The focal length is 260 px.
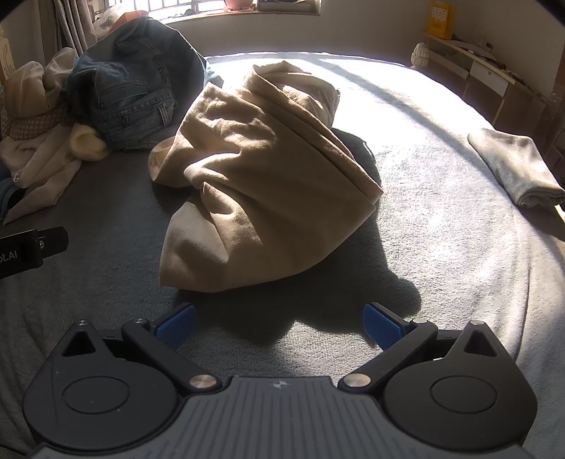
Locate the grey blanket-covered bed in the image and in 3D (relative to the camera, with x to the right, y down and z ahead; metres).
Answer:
[423,247], at (0.181, 0.005, 0.298)

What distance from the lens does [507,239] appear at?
31.1cm

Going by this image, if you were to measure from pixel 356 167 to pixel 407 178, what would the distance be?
18.8 centimetres

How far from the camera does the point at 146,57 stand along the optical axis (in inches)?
15.87

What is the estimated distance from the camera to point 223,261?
23.4 cm

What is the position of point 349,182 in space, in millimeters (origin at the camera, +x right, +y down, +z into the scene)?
(66, -59, 245)

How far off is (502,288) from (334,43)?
1.65m

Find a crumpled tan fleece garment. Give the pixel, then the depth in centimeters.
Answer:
(261, 184), 24.9 centimeters

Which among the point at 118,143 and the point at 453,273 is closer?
the point at 453,273

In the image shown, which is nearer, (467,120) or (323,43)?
(467,120)

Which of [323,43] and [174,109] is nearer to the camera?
[174,109]

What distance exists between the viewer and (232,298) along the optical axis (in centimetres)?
25.6

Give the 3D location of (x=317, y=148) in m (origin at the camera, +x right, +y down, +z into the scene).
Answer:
(0.036, -0.092, 0.242)

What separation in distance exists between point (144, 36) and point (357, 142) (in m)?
0.53

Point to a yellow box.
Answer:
(438,17)

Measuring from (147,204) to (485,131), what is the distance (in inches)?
28.06

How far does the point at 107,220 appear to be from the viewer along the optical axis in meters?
0.31

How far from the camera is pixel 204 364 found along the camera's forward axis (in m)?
0.21

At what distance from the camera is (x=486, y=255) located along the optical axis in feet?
0.96

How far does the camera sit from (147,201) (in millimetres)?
329

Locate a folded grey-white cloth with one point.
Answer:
(515, 165)
